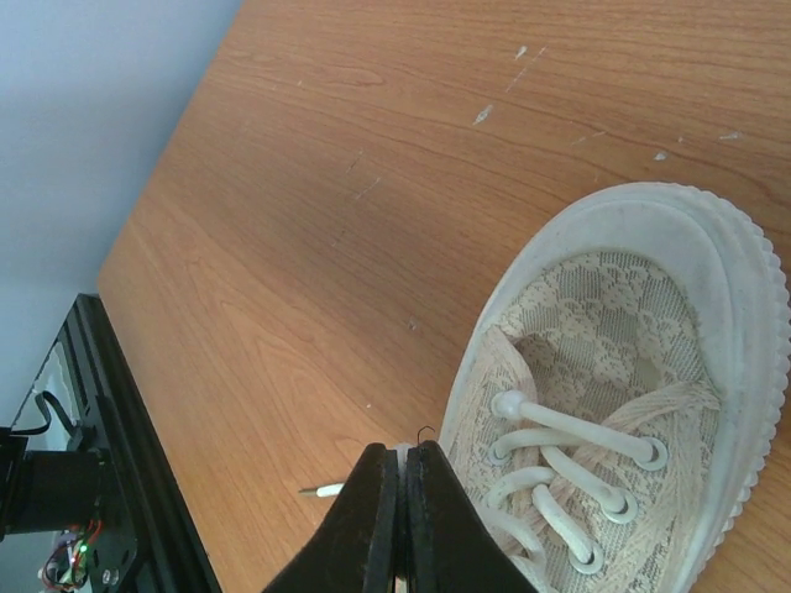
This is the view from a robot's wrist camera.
[request] How far ahead of the fingertips, along the gripper's axis, is the shoe located at 611,302 in m? Just the number.
[reply] 0.068
[request] Where do I need to move, side to side and up and down, to be pointing at the shoe located at 611,302 in m? Just the number. Positive means left and up.
[reply] [-0.066, 0.003]
